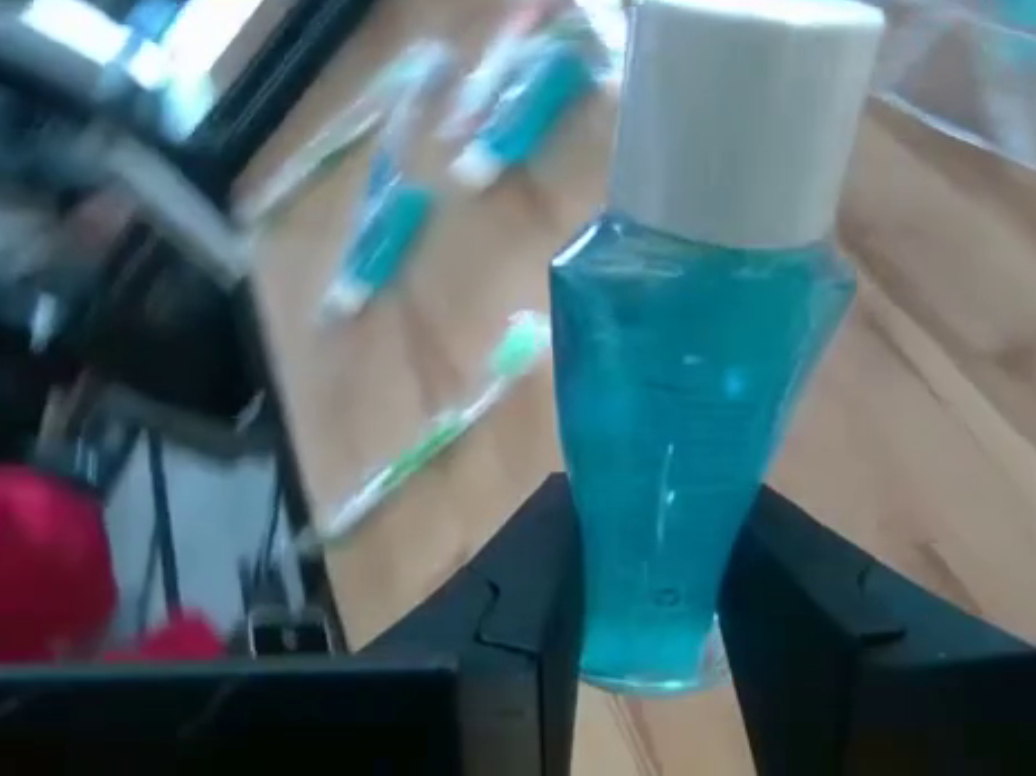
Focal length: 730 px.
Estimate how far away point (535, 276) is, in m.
0.38
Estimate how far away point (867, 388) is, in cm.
26.5
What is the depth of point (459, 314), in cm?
40.2
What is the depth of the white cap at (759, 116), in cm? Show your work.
Actual size ≈ 2.1 cm
Edge pixels: (621, 96), (855, 131)
Apparent size = √((855 - 621)² + (131 - 96)²) = 237 px
Distance = focal length × actual size / apparent size = 730 × 2.1 / 237 = 6.5 cm
